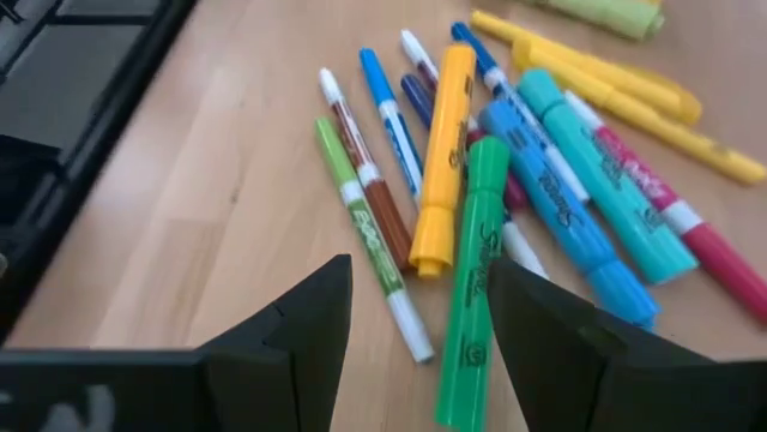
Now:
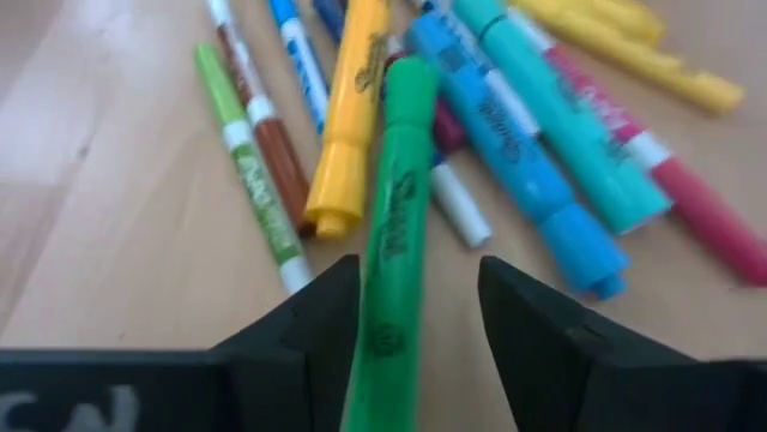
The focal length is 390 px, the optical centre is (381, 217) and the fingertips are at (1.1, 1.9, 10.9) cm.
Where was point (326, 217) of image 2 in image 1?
[426, 264]
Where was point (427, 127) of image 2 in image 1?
[499, 193]
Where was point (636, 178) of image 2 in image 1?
[669, 241]
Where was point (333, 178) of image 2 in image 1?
[430, 234]
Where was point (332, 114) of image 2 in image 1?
[427, 183]
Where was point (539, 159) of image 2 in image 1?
[588, 222]
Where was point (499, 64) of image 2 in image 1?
[556, 141]
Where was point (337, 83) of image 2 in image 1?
[430, 158]
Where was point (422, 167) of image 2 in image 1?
[496, 225]
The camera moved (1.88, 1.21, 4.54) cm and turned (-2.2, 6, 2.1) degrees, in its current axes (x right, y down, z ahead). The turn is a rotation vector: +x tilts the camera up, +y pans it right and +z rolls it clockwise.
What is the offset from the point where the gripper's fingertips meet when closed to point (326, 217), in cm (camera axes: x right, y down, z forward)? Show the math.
In image 1: (426, 264)
Lens distortion: small
With the camera's turn undone = (426, 264) rotated by (2.2, -6, -2.1) degrees = (386, 248)
Disparity in x = 386 - 326 = 60 px
Pixels from centre = 386 - 381 = 5 px
Depth = (focal length * move right - pixels from centre * move ahead) / disparity = (390 * 1.88 - 5 * 4.54) / 60 = (733.2 - 22.7) / 60 = 710.5 / 60 = 11.8 cm
Right of the camera = (x - centre x) * depth / focal length = (326 - 381) * 11.8 / 390 = -1.7 cm
Down from the camera = (y - centre y) * depth / focal length = (217 - 217) * 11.8 / 390 = 0.0 cm
Offset = (right, down, depth) - fingertips = (-1.7, 0.0, 11.8) - (1.1, 1.9, 10.9) = (-2.8, -1.9, 0.9) cm
Between the fingers? maybe
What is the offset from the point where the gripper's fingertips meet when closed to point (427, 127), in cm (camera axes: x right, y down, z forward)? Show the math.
In image 1: (499, 193)
Lens distortion: small
With the camera's turn undone = (499, 193) rotated by (2.2, -6, -2.1) degrees = (455, 175)
Disparity in y = 175 - 127 = 48 px
Pixels from centre = 175 - 217 = -42 px
Depth = (focal length * move down - pixels from centre * move ahead) / disparity = (390 * 1.21 - (-42) * 4.54) / 48 = (471.9 - (-190.68)) / 48 = 662.58 / 48 = 13.8 cm
Right of the camera = (x - centre x) * depth / focal length = (427 - 381) * 13.8 / 390 = 1.6 cm
Down from the camera = (y - centre y) * depth / focal length = (127 - 217) * 13.8 / 390 = -3.2 cm
Offset = (right, down, depth) - fingertips = (1.6, -3.2, 13.8) - (1.1, 1.9, 10.9) = (0.5, -5.1, 2.9) cm
Between the fingers? no
